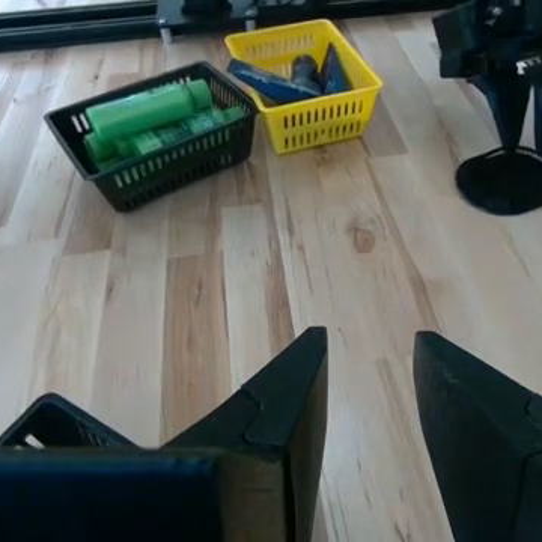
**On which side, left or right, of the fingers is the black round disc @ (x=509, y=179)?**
Right.

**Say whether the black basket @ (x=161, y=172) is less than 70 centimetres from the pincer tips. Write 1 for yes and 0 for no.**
1

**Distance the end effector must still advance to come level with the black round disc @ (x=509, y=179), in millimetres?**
330 millimetres.

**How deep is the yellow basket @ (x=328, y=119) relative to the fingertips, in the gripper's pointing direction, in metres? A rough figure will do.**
0.36 metres.

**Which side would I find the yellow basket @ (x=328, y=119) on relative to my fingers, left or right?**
Left.

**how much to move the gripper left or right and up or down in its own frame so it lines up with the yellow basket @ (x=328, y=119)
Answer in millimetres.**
12 millimetres left; 37 millimetres up.

